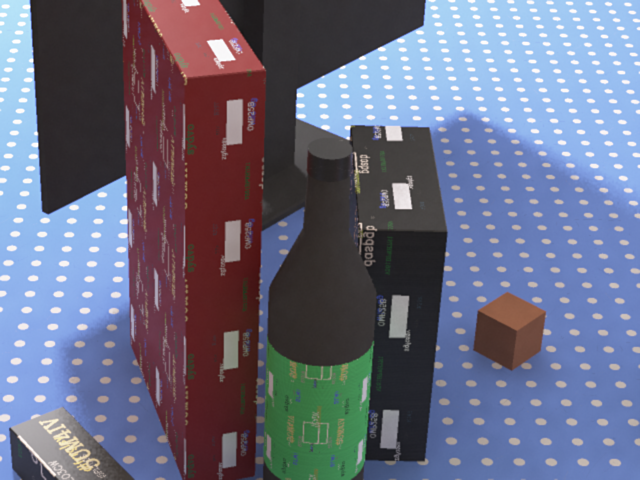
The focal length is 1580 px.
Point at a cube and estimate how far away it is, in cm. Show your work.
Pixel: (509, 330)
Edges: (494, 360), (524, 300)
Span in the image = sqrt((524 - 494)^2 + (360 - 300)^2) = 67 px
True span ≈ 5.8 cm
Depth = focal length * true span / span in the image = 1580 * 5.8 / 67 = 136.8 cm
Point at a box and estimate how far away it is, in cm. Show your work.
Pixel: (400, 279)
Edges: (398, 126), (398, 460)
Span in the image = 460 - 126 = 334 px
True span ≈ 26.5 cm
Depth = focal length * true span / span in the image = 1580 * 26.5 / 334 = 125.4 cm
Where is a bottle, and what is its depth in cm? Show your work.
Pixel: (320, 336)
Edges: (268, 307), (375, 311)
Span in the image = sqrt((375 - 268)^2 + (311 - 307)^2) = 107 px
True span ≈ 7.5 cm
Depth = focal length * true span / span in the image = 1580 * 7.5 / 107 = 110.7 cm
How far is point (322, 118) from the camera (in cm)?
173.6
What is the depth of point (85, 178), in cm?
141.6
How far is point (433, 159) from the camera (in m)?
1.220
